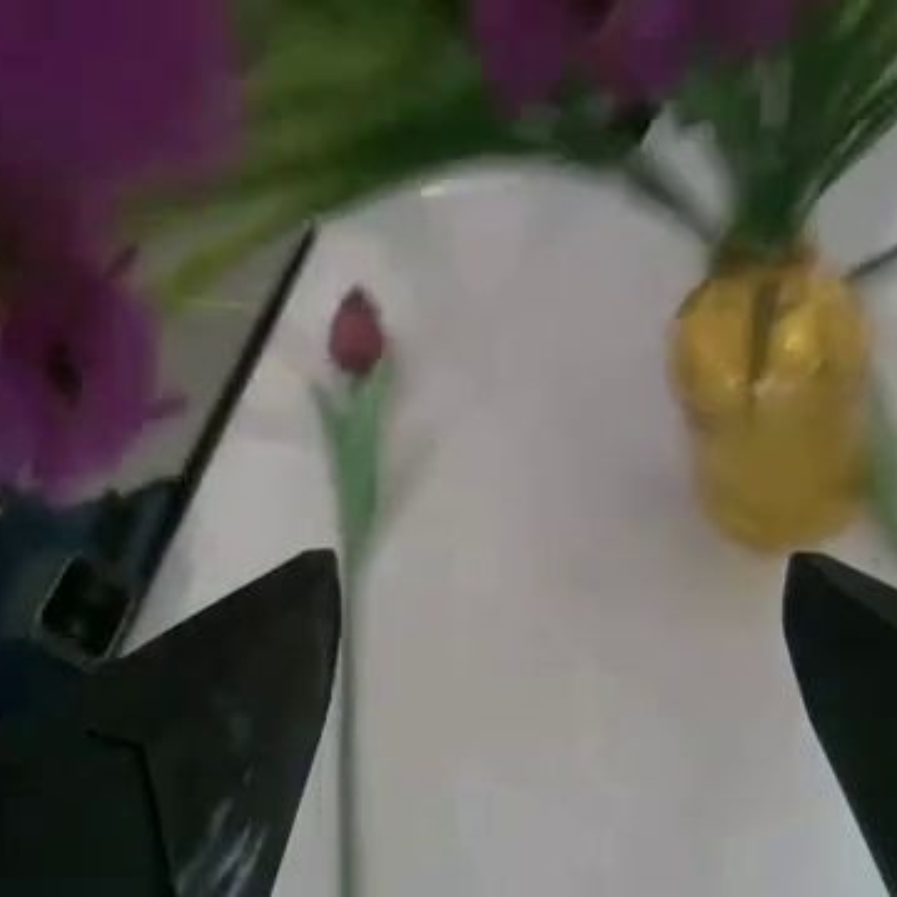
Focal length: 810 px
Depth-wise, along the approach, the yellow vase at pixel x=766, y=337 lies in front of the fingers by 157 mm.
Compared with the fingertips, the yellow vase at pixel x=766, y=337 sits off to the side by 77 mm to the right.
